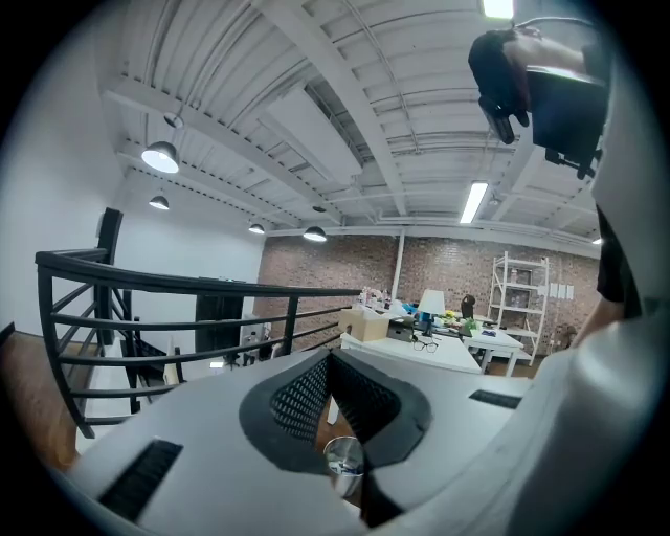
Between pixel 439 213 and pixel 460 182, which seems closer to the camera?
pixel 460 182

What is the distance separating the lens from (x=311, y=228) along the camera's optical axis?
11.255 ft

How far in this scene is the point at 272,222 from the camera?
21.039 ft

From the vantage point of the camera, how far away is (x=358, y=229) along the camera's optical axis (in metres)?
4.464

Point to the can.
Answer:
[344, 462]

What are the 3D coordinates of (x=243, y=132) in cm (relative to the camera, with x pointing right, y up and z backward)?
(-141.1, 205.9, -179.2)

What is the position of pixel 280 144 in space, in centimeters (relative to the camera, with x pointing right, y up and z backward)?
(-88.8, 194.8, -210.0)

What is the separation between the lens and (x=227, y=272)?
5.227 meters

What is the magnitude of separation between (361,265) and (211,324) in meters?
3.904

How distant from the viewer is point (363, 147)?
1999 millimetres

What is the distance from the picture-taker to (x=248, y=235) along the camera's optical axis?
574.3 cm

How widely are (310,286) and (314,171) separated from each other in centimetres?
338.8

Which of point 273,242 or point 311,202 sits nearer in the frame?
point 311,202

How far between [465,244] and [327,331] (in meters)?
4.285

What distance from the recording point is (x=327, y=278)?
479.0cm

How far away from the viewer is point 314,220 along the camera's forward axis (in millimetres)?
5494

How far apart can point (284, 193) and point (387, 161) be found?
2850 millimetres
